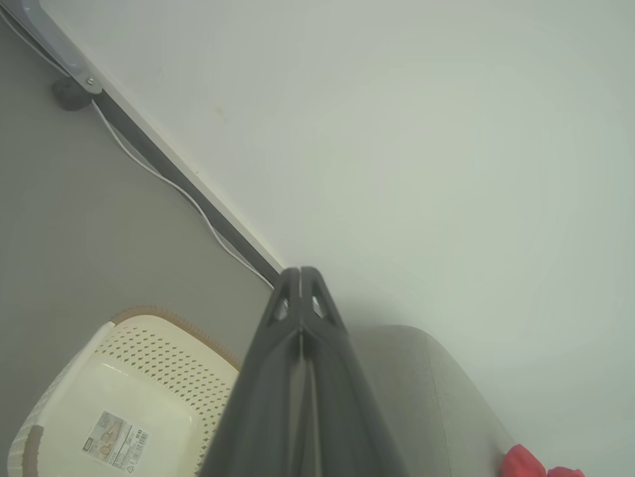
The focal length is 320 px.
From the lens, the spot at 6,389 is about 351 millimetres away.
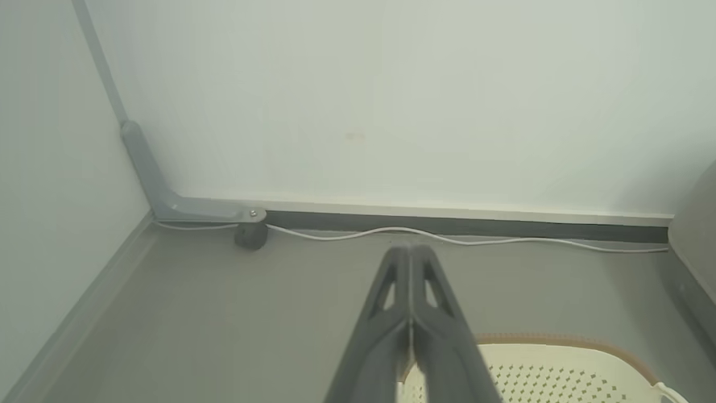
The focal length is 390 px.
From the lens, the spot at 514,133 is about 674 millimetres away.
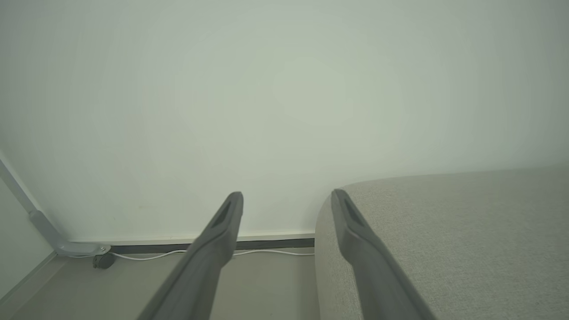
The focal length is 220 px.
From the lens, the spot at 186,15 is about 451 millimetres away.
